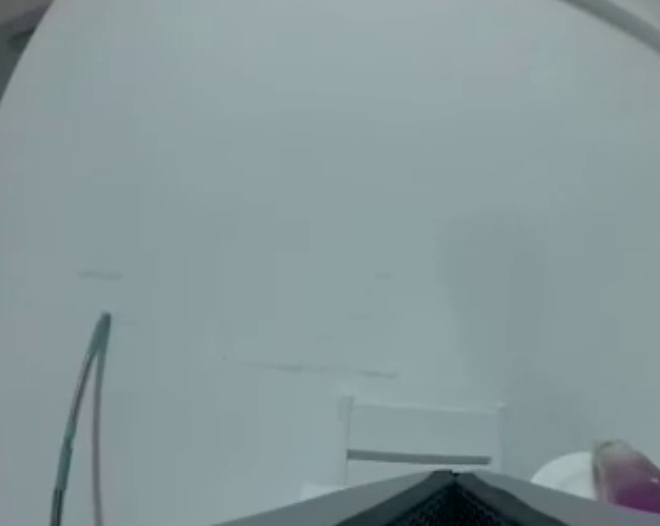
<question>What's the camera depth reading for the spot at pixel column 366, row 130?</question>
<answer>That's 27.4in.</answer>
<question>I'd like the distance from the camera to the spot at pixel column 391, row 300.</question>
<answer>Maybe 25.0in.</answer>
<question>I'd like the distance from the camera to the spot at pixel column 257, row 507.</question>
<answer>Estimated at 23.6in.</answer>
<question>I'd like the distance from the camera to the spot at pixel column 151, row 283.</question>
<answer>Around 27.8in.</answer>
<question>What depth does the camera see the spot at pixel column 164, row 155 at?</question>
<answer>The camera is 29.3in from the spot at pixel column 164, row 155.</answer>
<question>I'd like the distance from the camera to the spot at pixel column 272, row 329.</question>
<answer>25.8in.</answer>
